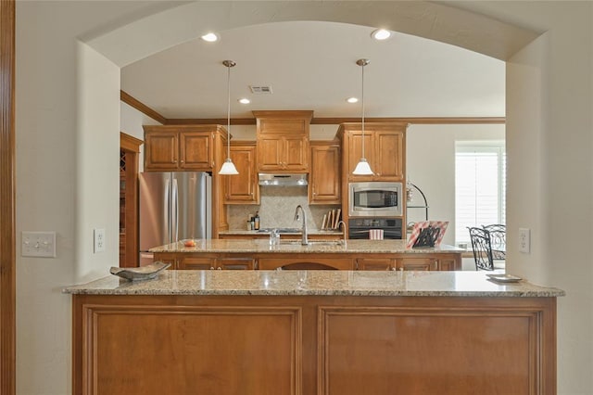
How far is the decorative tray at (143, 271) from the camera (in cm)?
157.3
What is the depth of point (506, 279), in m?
1.541
